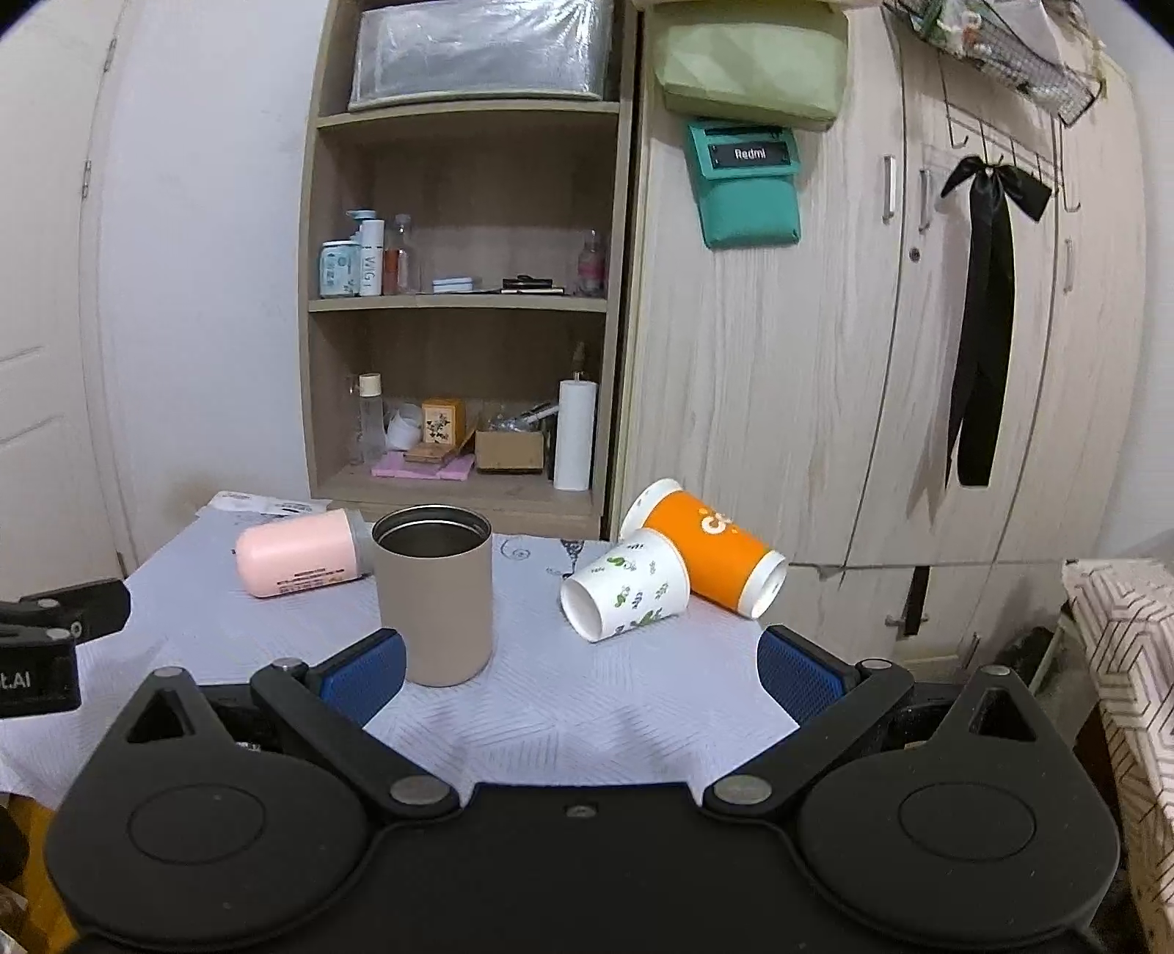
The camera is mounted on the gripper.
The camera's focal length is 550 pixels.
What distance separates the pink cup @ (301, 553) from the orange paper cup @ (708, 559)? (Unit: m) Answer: Approx. 0.326m
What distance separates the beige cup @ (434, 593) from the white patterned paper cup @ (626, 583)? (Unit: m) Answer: Approx. 0.141m
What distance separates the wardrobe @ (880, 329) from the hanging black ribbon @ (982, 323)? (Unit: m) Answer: Approx. 0.156m
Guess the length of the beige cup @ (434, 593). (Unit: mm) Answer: Approx. 118mm
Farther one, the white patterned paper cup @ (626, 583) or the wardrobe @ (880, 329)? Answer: The wardrobe
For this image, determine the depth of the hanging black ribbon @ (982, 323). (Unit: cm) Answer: Approx. 54.4cm
